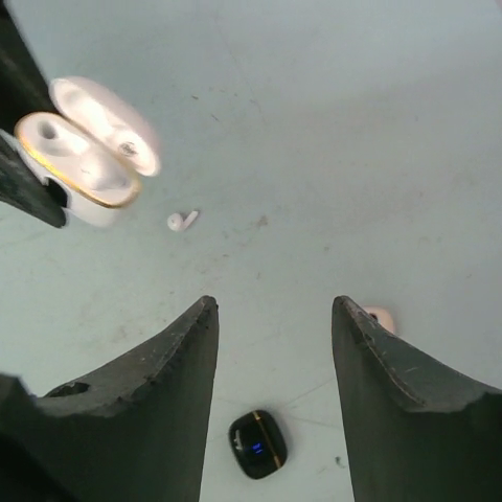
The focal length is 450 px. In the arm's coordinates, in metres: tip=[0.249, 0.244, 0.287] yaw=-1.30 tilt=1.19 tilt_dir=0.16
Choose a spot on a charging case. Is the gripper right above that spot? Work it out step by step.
Charging case: pixel (88, 146)
Going straight down, the gripper lands at: (198, 356)
Gap right in the picture ≈ -0.069 m
Gap up in the picture ≈ 0.068 m
Picture right, in the arm's axes = (cos(yaw), sin(yaw)) = (cos(-1.30), sin(-1.30)) = (0.267, -0.964)
Picture up, in the arm's axes = (-sin(yaw), cos(yaw)) = (0.964, 0.267)
Move = gap right × picture right + gap up × picture up = -0.069 × (0.267, -0.964) + 0.068 × (0.964, 0.267) = (0.047, 0.085) m
Goal = tip + move = (0.249, 0.244) + (0.047, 0.085) = (0.296, 0.329) m
Distance to move = √(0.047² + 0.085²) = 0.097 m
Lined up (within 0.02 m)? 0.097 ≥ 0.02, so no
